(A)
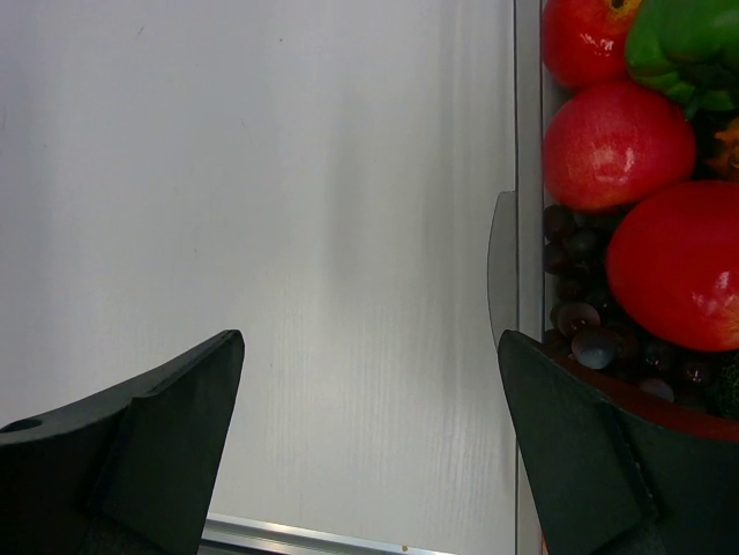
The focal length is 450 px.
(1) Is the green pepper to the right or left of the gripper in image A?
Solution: right
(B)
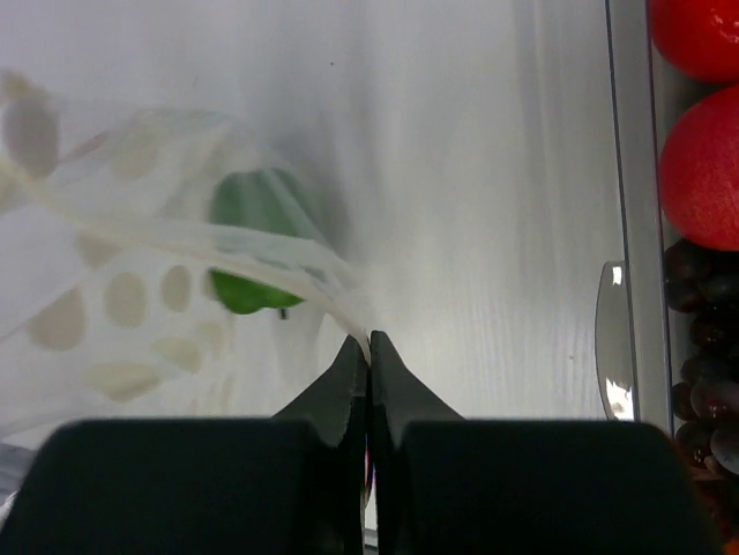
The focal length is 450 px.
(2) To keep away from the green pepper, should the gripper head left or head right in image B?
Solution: right
